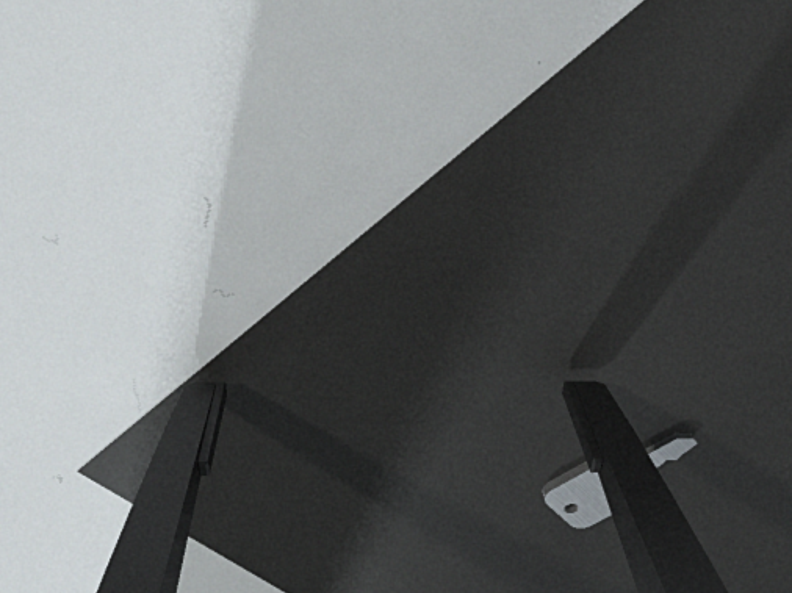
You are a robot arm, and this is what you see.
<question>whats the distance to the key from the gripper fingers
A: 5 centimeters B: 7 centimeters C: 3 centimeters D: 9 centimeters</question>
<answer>B</answer>
